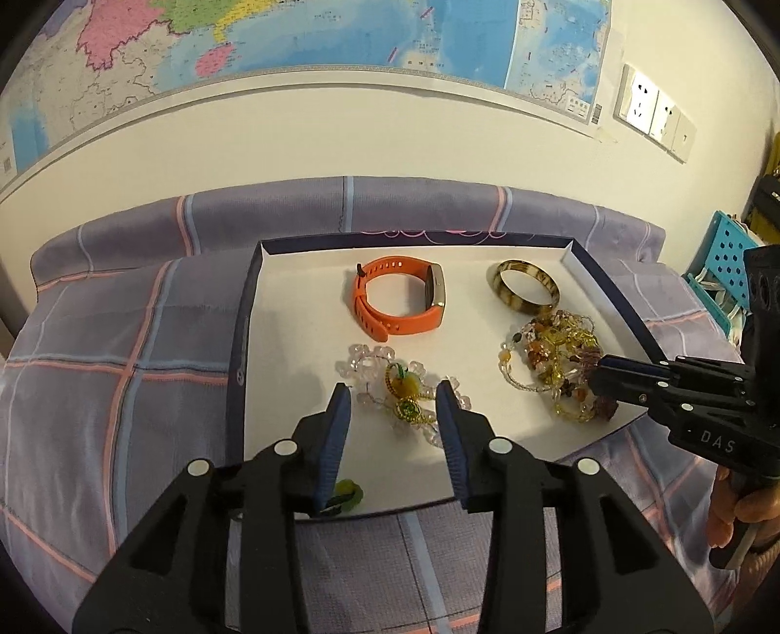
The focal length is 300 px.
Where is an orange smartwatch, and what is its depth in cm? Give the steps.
Location: (378, 324)
Endpoints: (353, 307), (444, 284)
Size in pixels = sqrt((444 - 353)^2 + (307 - 284)^2) = 94 px
True size: about 6.1 cm
Depth = focal length * true size / size in pixels = 300 * 6.1 / 94 = 19.5 cm
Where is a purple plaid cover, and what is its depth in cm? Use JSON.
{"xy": [139, 276], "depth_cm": 19.9}
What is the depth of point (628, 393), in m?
0.130
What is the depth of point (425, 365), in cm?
17.9
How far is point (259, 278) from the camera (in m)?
0.199
